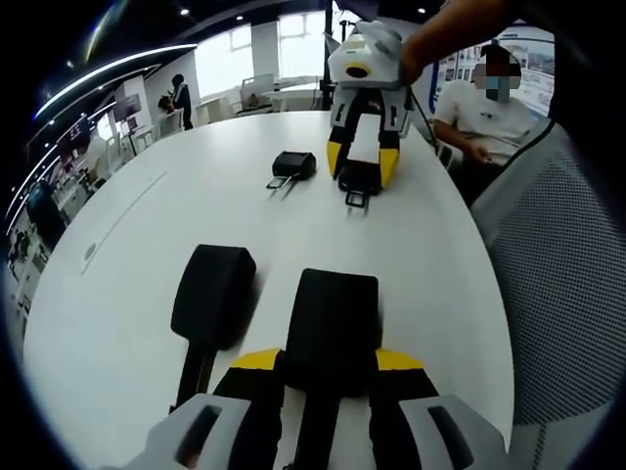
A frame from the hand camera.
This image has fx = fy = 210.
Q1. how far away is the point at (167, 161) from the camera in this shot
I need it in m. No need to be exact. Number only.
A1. 0.39

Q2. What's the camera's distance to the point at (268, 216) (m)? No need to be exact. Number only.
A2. 0.21

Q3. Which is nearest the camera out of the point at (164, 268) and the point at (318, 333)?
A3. point at (318, 333)

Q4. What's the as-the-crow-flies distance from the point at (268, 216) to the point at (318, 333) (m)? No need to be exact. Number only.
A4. 0.15

